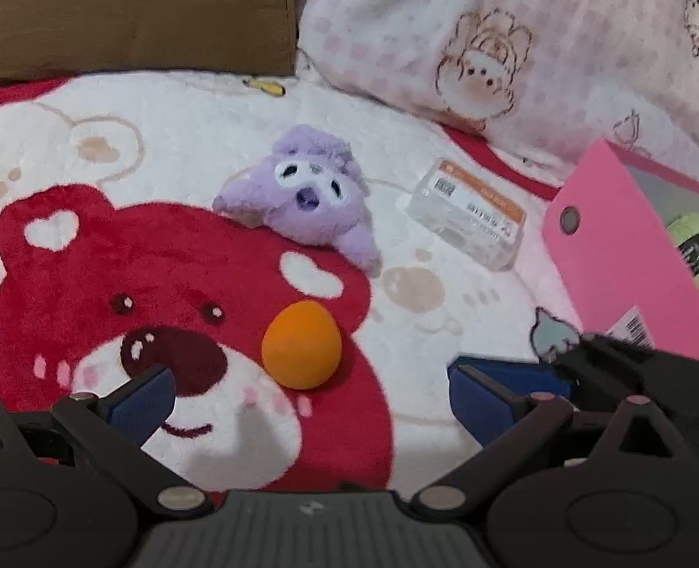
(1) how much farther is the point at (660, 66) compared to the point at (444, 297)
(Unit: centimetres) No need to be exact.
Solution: 9
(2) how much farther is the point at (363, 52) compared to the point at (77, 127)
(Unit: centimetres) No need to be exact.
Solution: 10
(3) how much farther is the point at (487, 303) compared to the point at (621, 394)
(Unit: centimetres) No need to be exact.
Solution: 16
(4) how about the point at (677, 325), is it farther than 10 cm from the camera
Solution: yes
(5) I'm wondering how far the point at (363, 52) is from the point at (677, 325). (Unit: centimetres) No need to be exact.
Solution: 35
